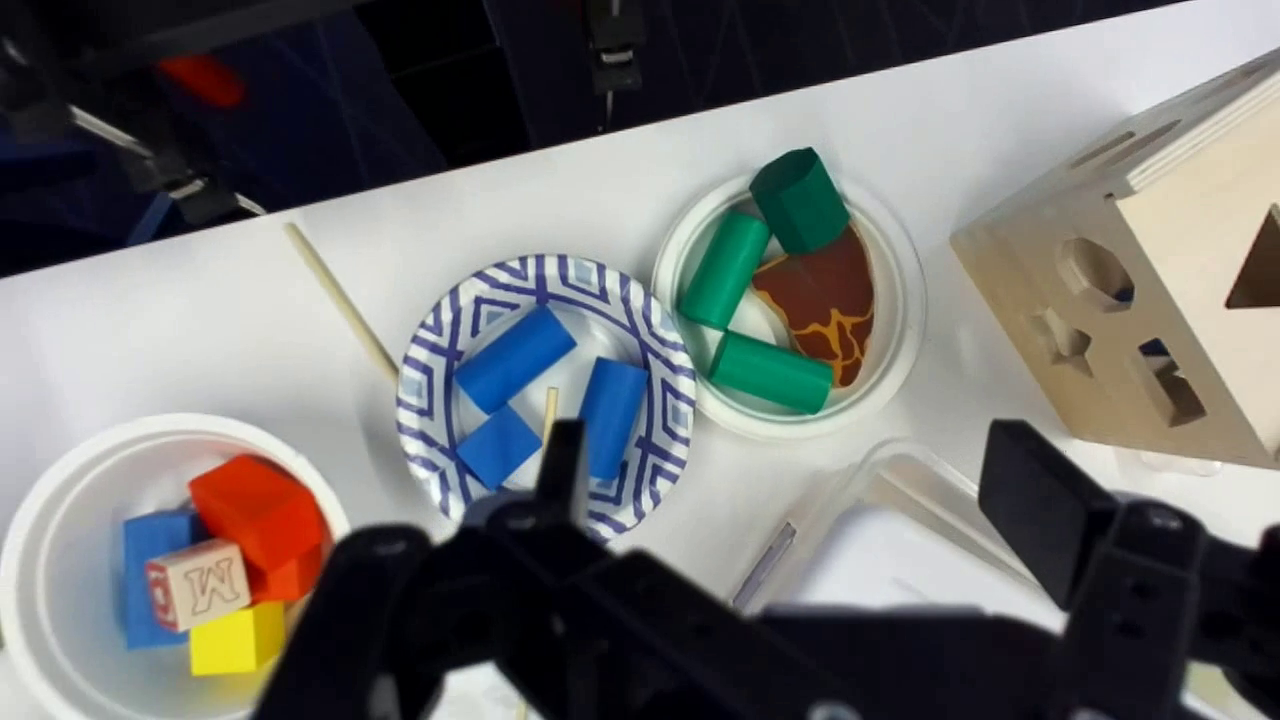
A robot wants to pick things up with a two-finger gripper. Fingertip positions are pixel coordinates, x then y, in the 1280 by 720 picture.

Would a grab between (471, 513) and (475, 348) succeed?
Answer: No

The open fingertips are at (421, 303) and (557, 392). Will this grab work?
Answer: Yes

